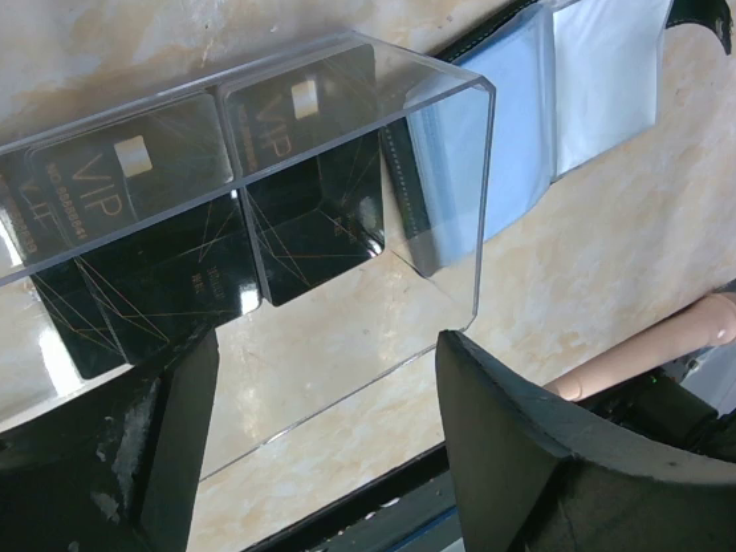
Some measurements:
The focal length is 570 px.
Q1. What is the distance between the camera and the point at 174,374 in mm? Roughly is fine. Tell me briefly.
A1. About 107 mm from the camera.

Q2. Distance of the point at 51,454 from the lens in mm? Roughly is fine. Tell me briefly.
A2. Roughly 66 mm from the viewpoint.

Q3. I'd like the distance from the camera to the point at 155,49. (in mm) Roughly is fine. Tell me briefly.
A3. Around 156 mm.

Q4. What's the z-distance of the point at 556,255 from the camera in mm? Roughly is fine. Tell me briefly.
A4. Estimated at 354 mm.

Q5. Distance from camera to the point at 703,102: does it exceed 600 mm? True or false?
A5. false

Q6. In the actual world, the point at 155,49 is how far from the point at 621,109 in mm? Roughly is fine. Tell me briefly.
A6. It comes to 224 mm.

